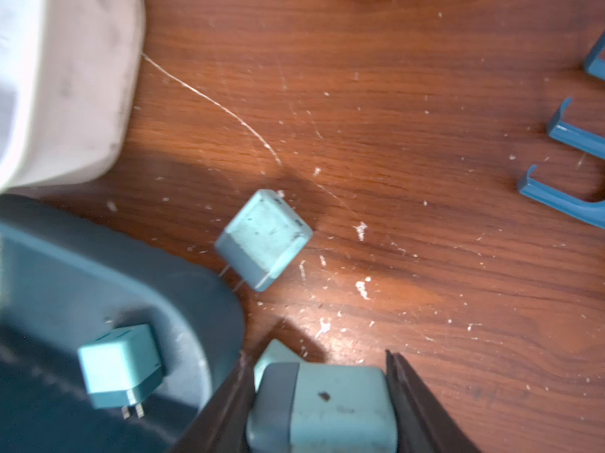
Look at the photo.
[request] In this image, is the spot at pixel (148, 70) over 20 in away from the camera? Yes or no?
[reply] No
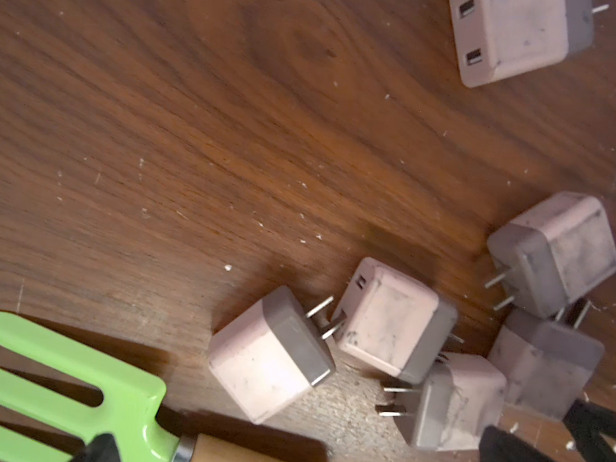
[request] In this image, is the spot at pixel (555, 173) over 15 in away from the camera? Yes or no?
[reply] No
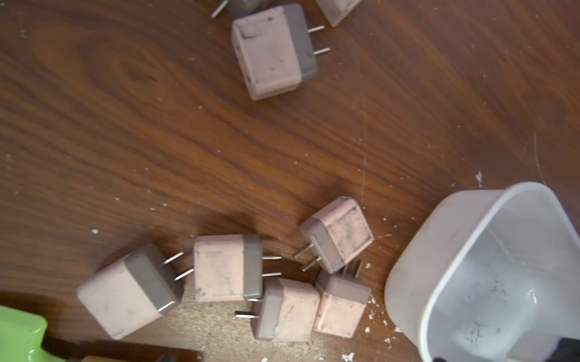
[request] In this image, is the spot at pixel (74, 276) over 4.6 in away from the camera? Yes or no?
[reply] Yes
